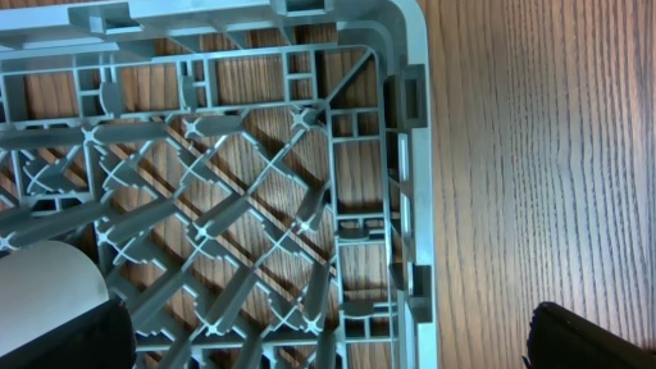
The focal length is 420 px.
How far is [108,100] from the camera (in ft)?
0.944

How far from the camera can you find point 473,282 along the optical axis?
0.308 m

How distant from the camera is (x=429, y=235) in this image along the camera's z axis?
0.658ft

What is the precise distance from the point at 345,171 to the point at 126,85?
0.549 ft

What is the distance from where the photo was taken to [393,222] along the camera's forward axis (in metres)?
0.291

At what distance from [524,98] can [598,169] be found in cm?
7.4

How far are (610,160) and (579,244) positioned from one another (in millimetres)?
63

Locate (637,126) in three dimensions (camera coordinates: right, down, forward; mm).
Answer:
(217, -41, 287)

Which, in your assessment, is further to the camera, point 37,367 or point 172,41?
point 172,41

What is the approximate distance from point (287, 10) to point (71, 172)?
0.671 ft

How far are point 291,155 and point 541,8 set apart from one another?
0.200 m

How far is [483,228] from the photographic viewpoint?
0.302 meters

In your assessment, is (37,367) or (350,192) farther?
(350,192)

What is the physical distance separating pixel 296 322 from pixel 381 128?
0.154m

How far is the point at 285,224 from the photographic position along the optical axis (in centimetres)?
30.6

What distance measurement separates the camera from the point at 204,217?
305mm

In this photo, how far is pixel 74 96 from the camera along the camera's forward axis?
29.6 cm

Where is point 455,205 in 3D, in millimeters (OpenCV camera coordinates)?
(92, 15, 301)

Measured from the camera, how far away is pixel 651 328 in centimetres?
30.8

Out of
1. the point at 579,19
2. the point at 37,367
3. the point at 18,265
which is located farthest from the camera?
the point at 579,19

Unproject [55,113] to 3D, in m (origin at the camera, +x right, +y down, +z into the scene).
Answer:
(-0.197, -0.052, 0.298)

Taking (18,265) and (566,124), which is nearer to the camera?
(18,265)

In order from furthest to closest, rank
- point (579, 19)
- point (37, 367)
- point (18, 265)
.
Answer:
1. point (579, 19)
2. point (18, 265)
3. point (37, 367)
